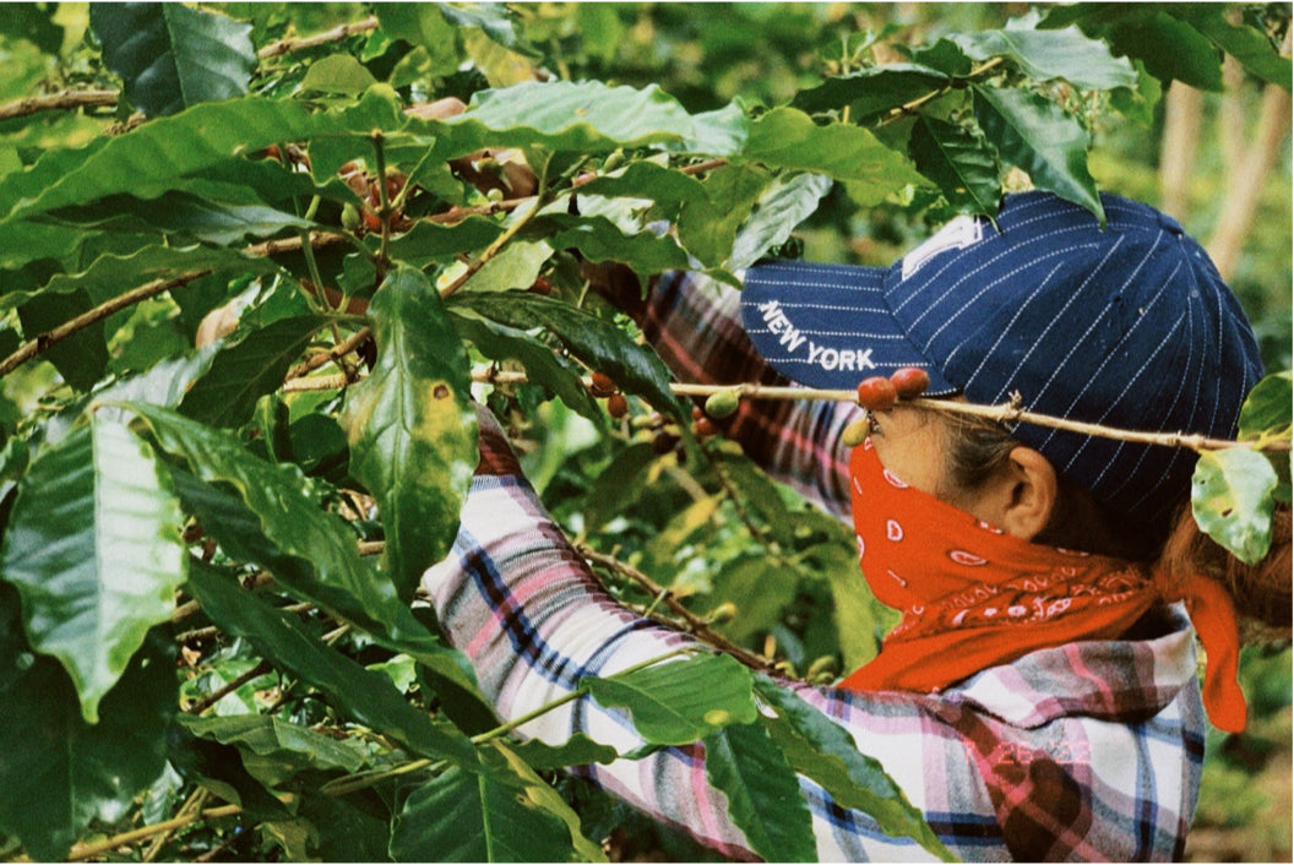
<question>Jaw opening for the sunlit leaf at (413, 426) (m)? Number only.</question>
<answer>0.053</answer>
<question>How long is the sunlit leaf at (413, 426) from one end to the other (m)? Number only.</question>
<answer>0.129</answer>
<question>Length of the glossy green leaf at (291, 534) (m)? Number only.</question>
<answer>0.164</answer>
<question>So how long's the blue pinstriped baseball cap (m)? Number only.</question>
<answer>0.291</answer>
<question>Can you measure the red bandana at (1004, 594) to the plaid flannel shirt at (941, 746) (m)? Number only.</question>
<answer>0.123</answer>
